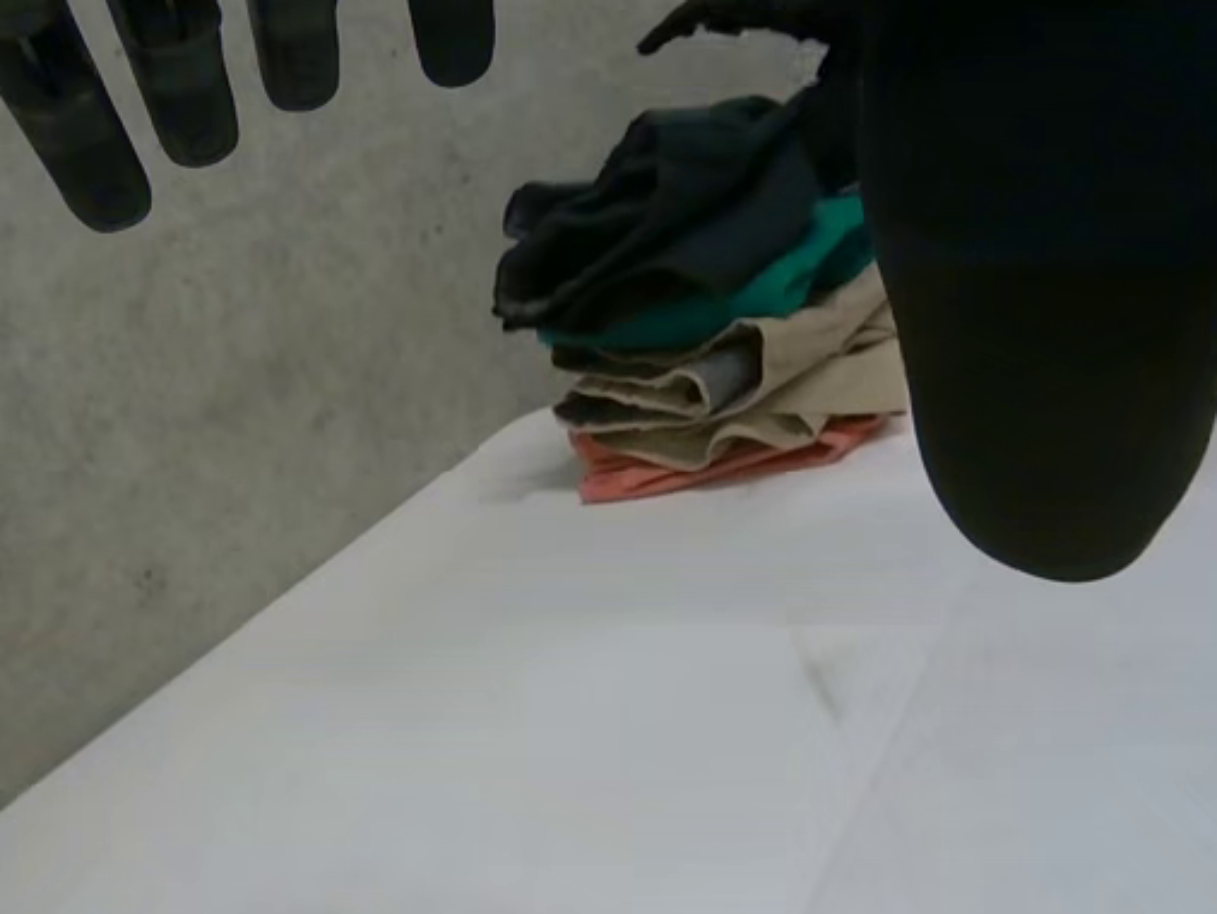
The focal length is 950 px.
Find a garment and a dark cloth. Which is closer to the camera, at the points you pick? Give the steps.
Garment: pixel (614, 479), depth ≈ 65.3 cm
Dark cloth: pixel (705, 193), depth ≈ 54.1 cm
Compare the depths: 54.1 < 65.3
Closer to the camera: dark cloth
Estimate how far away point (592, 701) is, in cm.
44.0
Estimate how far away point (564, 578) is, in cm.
57.5
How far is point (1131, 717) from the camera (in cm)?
30.3
